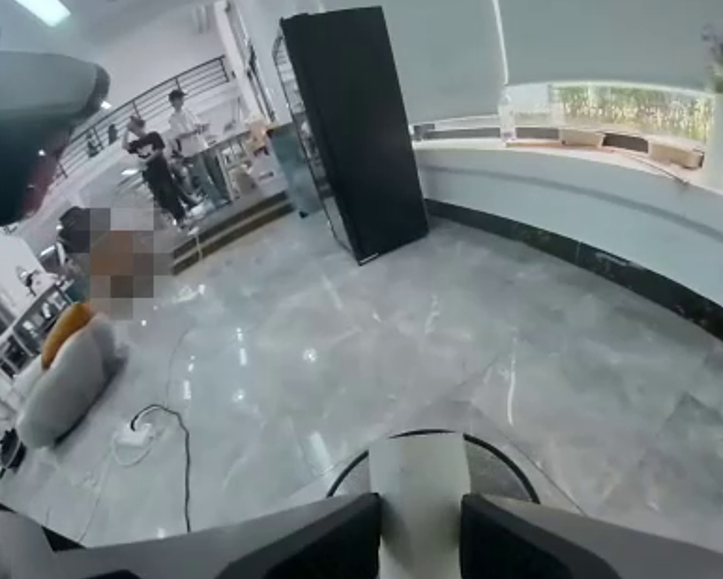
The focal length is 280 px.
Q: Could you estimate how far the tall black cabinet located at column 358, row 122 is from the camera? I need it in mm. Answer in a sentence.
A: Measured from the camera, the tall black cabinet located at column 358, row 122 is 1171 mm away.
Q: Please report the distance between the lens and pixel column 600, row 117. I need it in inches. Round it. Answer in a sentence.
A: The z-distance from the camera to pixel column 600, row 117 is 32 in.
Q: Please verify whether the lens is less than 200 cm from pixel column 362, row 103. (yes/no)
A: Yes
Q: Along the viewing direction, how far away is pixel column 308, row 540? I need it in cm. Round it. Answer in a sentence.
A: In this image, the depth of pixel column 308, row 540 is roughly 6 cm.
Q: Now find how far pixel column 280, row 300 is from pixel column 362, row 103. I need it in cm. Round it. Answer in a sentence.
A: The distance of pixel column 362, row 103 from pixel column 280, row 300 is about 93 cm.
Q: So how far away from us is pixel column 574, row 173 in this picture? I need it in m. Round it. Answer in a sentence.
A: Pixel column 574, row 173 sits 0.76 m from the camera.
